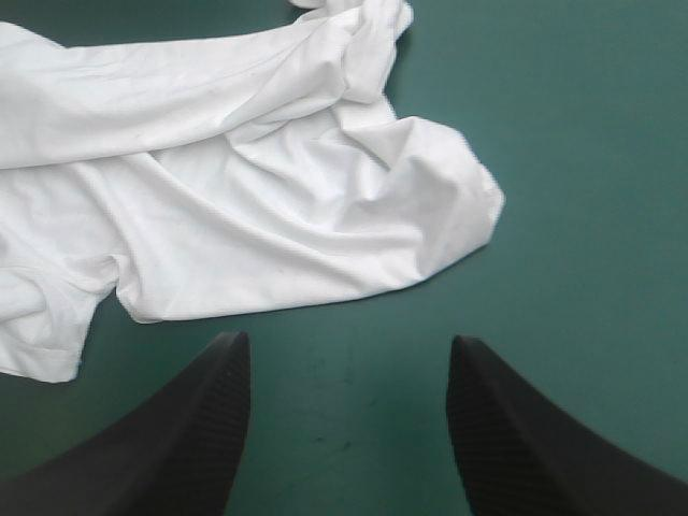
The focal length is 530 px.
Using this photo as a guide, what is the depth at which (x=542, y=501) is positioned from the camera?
0.228ft

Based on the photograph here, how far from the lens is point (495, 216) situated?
1.280ft

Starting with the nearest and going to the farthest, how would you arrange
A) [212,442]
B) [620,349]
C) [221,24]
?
[212,442] < [620,349] < [221,24]

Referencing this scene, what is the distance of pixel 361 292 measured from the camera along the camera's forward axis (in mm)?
382

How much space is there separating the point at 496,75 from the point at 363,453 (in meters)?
0.30

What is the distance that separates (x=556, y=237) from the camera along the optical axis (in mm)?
380

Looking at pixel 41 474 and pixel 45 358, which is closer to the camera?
pixel 41 474

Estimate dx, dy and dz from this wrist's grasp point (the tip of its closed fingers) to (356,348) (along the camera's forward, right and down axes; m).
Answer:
(0.250, 0.008, 0.049)

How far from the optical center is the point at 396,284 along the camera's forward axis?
1.249 ft

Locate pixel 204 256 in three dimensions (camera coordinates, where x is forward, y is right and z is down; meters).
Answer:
(0.398, -0.103, 0.017)

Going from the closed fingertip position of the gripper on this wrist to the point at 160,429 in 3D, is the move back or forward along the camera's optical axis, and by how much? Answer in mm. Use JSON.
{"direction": "back", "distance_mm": 43}

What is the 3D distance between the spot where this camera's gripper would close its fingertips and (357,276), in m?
0.26

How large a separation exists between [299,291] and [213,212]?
92 millimetres

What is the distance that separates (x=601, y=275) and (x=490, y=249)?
2.96 inches

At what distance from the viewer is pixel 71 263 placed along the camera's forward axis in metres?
0.41

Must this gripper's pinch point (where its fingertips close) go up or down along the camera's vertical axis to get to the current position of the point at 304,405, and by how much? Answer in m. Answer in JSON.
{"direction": "down", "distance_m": 0.087}

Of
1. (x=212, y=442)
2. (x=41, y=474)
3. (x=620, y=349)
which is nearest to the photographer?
(x=41, y=474)

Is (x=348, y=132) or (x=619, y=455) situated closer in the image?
(x=619, y=455)

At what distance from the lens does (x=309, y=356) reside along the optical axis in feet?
1.23

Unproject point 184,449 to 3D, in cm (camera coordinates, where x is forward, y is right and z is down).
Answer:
(7.9, -2.3, 3.2)

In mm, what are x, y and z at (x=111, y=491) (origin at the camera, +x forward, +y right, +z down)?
(62, -27, 30)

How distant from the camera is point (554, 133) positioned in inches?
15.96

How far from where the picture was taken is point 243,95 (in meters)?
0.44

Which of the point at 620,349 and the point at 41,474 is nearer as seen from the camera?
the point at 41,474

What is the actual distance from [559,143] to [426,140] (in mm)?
99

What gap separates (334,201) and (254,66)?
13.8 centimetres
